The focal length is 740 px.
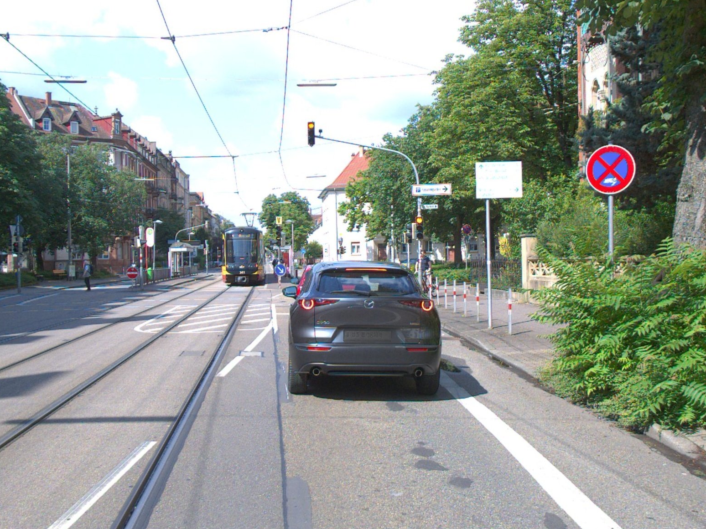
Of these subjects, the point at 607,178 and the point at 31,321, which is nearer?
the point at 607,178

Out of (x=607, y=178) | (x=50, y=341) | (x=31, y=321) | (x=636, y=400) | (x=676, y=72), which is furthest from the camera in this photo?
(x=31, y=321)

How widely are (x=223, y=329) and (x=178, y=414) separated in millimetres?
9226

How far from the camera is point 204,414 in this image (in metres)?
7.32

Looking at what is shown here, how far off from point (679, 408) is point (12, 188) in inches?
1816

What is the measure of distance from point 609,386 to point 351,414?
9.21ft

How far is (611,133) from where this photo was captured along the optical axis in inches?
548

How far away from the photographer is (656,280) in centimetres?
828

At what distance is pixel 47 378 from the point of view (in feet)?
32.1

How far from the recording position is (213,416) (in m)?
7.21

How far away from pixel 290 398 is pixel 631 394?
143 inches

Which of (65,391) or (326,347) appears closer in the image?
(326,347)

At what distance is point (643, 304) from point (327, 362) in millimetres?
3451

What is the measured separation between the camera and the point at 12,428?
6.82 meters

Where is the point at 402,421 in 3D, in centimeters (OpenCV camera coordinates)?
(51, 153, 756)

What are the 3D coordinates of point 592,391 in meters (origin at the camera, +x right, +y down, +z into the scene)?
(2.61, 1.32, 8.11)

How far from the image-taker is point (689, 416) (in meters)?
6.68

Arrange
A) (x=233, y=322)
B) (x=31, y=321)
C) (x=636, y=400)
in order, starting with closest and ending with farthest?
(x=636, y=400) → (x=233, y=322) → (x=31, y=321)

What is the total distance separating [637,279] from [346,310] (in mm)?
3135

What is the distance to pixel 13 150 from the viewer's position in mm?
46393

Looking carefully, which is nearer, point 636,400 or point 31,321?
point 636,400

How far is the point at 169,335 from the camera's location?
603 inches

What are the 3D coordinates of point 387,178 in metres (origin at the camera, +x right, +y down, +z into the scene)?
(2.27, -5.35, 48.05)
